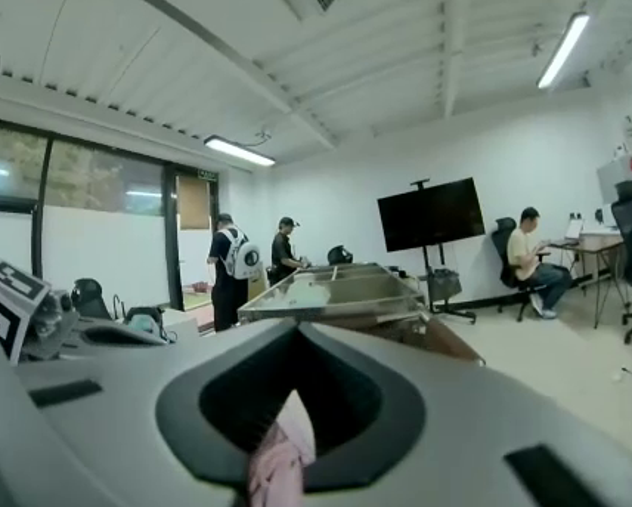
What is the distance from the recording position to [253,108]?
2234mm

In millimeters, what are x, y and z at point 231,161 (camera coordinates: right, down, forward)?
(-1405, -1481, 3287)

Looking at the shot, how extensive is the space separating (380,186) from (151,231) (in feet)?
11.01

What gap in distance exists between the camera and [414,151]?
2.92 metres

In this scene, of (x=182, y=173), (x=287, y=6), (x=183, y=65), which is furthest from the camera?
(x=182, y=173)

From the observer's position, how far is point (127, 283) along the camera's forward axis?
90.54 inches

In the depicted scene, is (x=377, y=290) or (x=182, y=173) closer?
(x=377, y=290)

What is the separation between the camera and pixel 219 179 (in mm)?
3471

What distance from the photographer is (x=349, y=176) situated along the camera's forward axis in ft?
11.01

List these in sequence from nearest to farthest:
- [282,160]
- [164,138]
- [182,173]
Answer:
[164,138] → [182,173] → [282,160]

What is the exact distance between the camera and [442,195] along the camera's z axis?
8.197ft

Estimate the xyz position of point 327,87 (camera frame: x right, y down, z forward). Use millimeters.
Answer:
(159, -1830, 2058)

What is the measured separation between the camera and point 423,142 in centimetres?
283.9

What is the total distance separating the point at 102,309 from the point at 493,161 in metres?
4.61

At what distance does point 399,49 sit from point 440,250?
93.17 inches

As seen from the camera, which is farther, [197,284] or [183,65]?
[197,284]

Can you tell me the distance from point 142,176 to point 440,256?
162.46 inches

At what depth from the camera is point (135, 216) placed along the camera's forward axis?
2369 mm

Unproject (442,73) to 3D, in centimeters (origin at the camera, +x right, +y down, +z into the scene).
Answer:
(154.6, -199.2, 188.8)

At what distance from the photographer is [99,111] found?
4.724 feet

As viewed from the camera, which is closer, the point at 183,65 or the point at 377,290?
the point at 377,290

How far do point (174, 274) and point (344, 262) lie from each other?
232.9 centimetres

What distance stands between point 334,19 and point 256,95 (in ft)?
3.92
